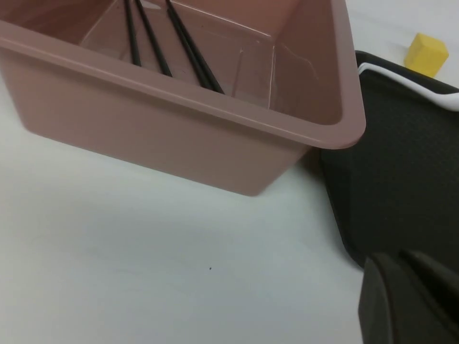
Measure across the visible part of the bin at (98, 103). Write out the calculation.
Physical span: about 19.8 cm
Edge pixels: (12, 97), (361, 97)
Apparent span = 361 - 12 = 349 px
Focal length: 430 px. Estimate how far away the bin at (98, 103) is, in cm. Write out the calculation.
Depth = focal length * physical span / apparent span = 430 * 19.8 / 349 = 24.4 cm
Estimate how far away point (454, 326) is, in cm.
8.6
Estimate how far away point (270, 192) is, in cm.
30.6
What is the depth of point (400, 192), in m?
0.341
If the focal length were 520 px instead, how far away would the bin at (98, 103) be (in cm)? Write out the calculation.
Depth = focal length * physical span / apparent span = 520 * 19.8 / 349 = 29.5 cm
